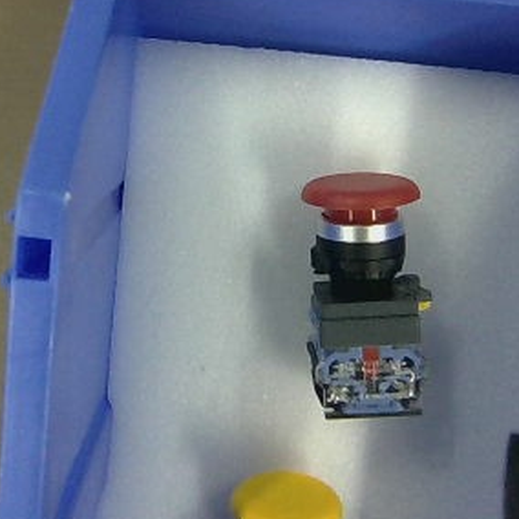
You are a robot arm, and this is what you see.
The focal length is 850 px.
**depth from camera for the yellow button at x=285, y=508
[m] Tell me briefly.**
Looking through the camera, the yellow button at x=285, y=508 is about 0.292 m away.

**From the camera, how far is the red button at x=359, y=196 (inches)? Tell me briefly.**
From the viewpoint of this photo, the red button at x=359, y=196 is 10.7 in away.

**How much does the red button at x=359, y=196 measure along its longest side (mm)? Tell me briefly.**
Lengthwise, the red button at x=359, y=196 comes in at around 39 mm.

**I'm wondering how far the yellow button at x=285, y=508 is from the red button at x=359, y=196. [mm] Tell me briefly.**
From the red button at x=359, y=196 to the yellow button at x=285, y=508 it is 112 mm.

